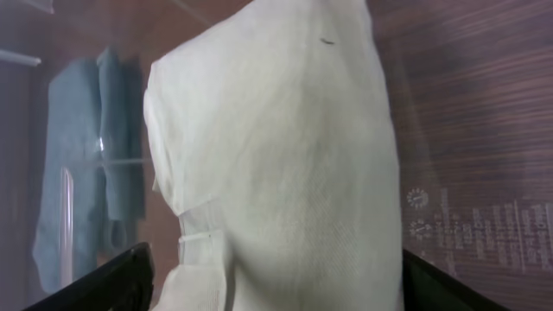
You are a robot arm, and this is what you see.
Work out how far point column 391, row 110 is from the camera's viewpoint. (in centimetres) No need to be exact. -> Its depth is about 15 centimetres.
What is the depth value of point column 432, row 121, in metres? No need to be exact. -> Roughly 0.14 metres from the viewpoint.
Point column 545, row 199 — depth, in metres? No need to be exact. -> That's 0.11 metres.
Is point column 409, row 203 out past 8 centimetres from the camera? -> yes
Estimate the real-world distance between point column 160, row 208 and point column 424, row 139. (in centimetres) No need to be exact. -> My estimate is 24 centimetres.
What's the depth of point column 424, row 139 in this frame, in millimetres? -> Roughly 137 millimetres from the viewpoint.
